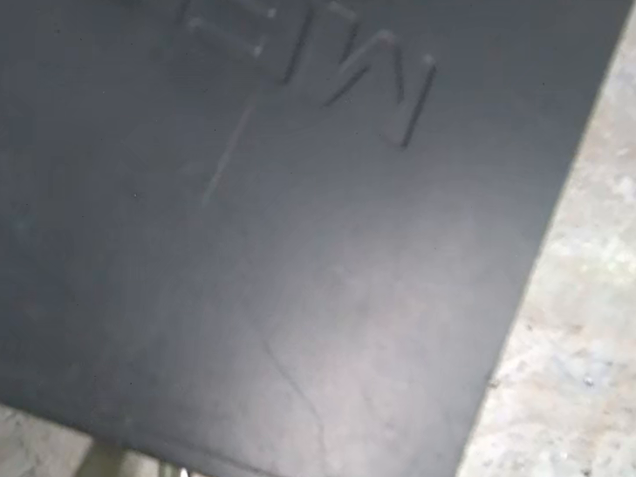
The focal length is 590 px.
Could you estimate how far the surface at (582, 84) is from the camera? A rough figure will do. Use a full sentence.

Measured from the camera, the surface at (582, 84) is 94 millimetres away.

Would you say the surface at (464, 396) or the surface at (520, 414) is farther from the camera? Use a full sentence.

Of the surface at (464, 396) and the surface at (520, 414), the more remote from the camera is the surface at (520, 414).

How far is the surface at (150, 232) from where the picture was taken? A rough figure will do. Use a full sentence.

Relative to the camera, the surface at (150, 232) sits at a depth of 69 millimetres.

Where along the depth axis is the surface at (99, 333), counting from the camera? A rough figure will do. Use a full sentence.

The camera sees the surface at (99, 333) at a depth of 66 millimetres.

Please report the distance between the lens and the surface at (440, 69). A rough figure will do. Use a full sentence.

The picture puts the surface at (440, 69) at a depth of 85 millimetres.

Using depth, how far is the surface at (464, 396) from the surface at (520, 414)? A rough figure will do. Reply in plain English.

Straight-line distance, the surface at (464, 396) to the surface at (520, 414): 43 millimetres.

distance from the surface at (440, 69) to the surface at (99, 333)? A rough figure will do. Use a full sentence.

The actual distance between the surface at (440, 69) and the surface at (99, 333) is close to 55 millimetres.

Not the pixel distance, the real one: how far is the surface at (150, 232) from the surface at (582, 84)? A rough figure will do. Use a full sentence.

In the real scene, the surface at (150, 232) and the surface at (582, 84) are separated by 63 millimetres, point to point.

